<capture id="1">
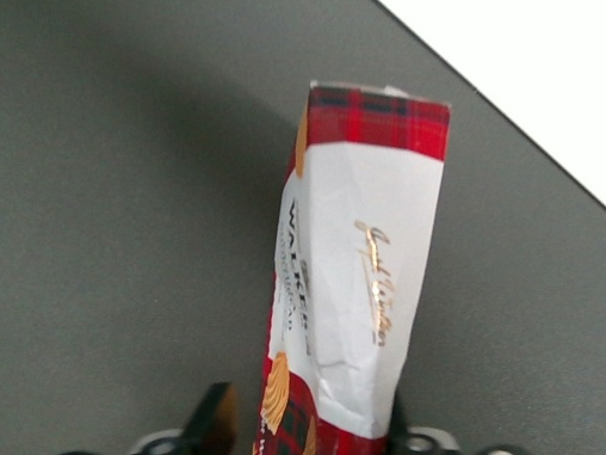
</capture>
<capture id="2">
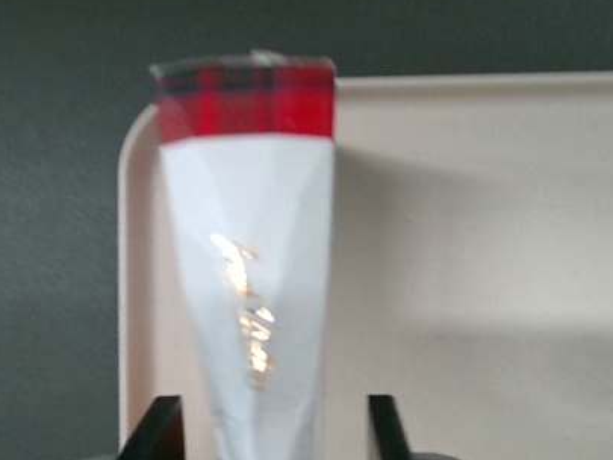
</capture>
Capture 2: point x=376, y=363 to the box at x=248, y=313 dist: 5 in
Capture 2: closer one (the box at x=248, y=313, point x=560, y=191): The box at x=248, y=313
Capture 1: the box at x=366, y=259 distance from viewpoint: 4 in
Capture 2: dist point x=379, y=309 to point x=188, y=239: 5 in
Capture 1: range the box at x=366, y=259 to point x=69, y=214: 6 in
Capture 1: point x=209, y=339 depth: 9 in
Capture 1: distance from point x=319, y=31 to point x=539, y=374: 8 in
